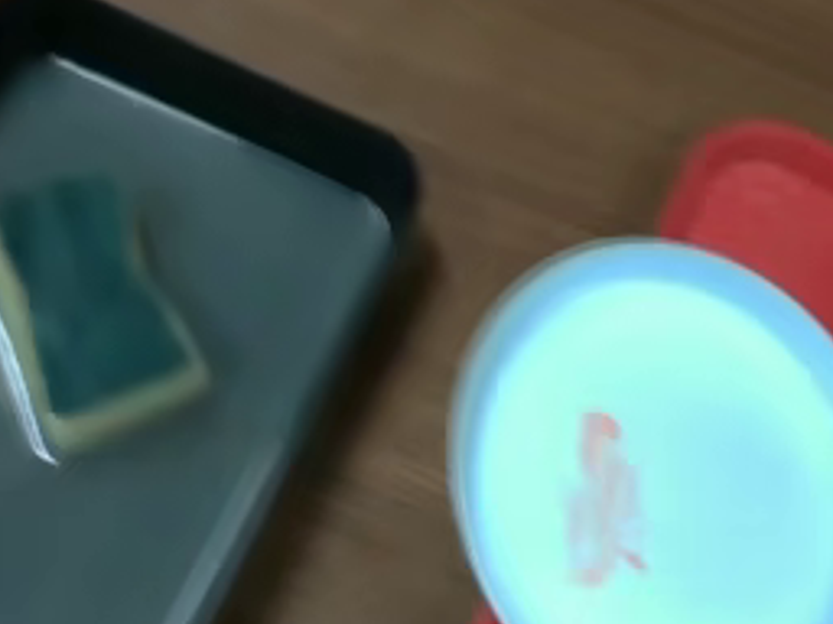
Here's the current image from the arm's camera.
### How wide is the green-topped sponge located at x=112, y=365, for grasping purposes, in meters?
roughly 0.049 meters

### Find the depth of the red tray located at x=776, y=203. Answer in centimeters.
Roughly 48.9 centimeters.

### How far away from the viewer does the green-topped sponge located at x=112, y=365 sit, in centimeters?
35.2 centimeters.

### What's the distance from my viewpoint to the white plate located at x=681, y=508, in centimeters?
The white plate located at x=681, y=508 sits about 39.1 centimeters away.

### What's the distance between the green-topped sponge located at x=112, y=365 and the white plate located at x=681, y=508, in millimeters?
209 millimeters

